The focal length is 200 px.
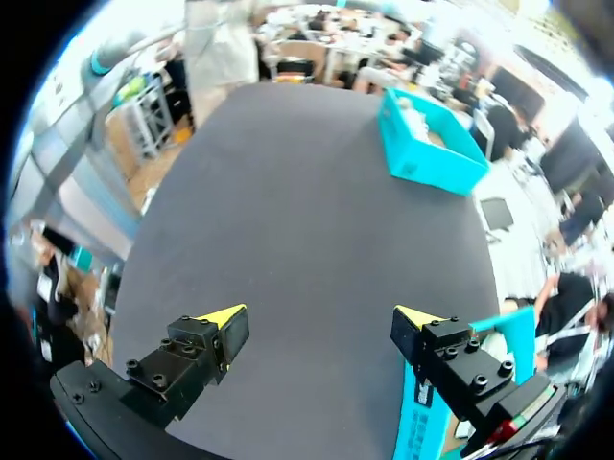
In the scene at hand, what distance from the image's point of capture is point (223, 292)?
13.09 inches

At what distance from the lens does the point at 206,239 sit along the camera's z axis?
374 mm

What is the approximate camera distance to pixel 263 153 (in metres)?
0.502

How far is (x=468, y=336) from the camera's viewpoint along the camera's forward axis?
0.063 m

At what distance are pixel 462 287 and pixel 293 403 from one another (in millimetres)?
447

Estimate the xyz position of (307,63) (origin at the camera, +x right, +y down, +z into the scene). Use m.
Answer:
(-0.159, -2.053, 1.753)

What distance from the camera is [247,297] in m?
0.336

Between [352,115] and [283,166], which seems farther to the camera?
[352,115]

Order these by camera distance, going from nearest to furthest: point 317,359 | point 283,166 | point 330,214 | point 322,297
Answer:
1. point 317,359
2. point 322,297
3. point 330,214
4. point 283,166

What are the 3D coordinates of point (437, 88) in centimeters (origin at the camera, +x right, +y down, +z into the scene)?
(254.4, -320.3, 295.3)

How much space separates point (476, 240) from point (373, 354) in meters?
0.438

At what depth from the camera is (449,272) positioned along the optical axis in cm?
40.6

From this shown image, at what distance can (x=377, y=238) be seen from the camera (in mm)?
424

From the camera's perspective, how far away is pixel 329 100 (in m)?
0.700

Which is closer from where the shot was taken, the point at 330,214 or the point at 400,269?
the point at 400,269

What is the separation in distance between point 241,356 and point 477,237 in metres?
0.662

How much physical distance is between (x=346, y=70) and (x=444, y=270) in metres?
2.798

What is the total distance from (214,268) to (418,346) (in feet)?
1.222

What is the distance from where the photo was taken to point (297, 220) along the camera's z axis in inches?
16.52

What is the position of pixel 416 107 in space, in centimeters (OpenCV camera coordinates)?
(38.0, -50.8, 61.7)

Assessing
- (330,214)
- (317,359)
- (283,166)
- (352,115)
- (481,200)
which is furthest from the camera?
(481,200)

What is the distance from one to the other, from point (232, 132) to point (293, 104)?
268 mm

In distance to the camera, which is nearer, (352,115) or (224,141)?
(224,141)
